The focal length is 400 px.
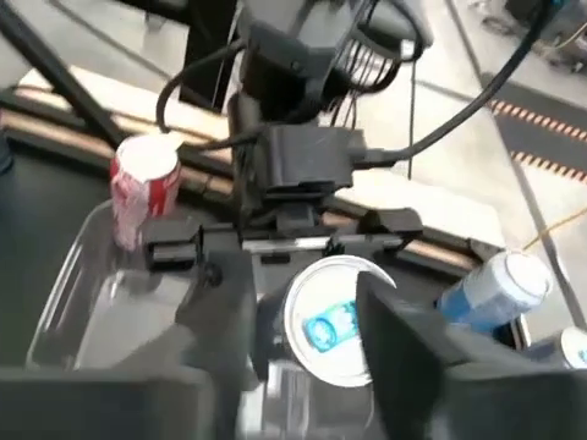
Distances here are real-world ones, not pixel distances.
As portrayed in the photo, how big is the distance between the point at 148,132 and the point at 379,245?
0.400 metres

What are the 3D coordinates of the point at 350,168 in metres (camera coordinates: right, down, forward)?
(0.031, -0.029, 0.225)

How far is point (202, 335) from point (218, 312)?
11 mm

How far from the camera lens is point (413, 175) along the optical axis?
6.919 ft

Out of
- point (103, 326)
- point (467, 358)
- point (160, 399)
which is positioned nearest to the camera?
point (160, 399)

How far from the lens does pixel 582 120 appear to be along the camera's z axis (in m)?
3.247

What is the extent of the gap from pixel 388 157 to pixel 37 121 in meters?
0.449

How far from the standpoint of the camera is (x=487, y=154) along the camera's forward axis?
2.473 meters

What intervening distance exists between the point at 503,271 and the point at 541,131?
2.964 metres

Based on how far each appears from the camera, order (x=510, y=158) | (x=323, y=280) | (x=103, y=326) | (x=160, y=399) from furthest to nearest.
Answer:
(x=510, y=158), (x=103, y=326), (x=323, y=280), (x=160, y=399)

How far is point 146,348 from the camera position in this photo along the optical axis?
63 millimetres

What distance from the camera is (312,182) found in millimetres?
221

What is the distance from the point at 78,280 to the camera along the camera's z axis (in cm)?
31.9

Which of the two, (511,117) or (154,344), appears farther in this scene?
(511,117)

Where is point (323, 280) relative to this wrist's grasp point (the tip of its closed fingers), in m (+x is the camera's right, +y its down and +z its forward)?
(0.011, 0.009, 0.074)

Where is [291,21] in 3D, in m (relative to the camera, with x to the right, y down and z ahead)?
(-0.001, -0.111, 0.221)

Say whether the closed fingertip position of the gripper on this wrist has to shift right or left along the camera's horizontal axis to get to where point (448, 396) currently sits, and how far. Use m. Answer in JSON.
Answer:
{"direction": "right", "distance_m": 0.021}

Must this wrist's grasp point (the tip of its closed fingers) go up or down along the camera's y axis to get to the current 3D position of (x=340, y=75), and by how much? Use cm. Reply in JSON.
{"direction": "up", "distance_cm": 12.1}

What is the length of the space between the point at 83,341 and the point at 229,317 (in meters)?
0.348

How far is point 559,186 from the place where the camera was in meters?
2.525

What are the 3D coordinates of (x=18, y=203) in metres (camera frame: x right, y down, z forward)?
(-0.305, -0.018, 0.416)

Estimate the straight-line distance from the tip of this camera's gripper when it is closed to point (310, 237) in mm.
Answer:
150

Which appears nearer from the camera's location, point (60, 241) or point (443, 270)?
point (60, 241)

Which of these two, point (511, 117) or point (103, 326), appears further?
point (511, 117)

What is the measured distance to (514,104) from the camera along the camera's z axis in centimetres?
303.8

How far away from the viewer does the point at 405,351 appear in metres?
0.075

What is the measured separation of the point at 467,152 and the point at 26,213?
243.4cm
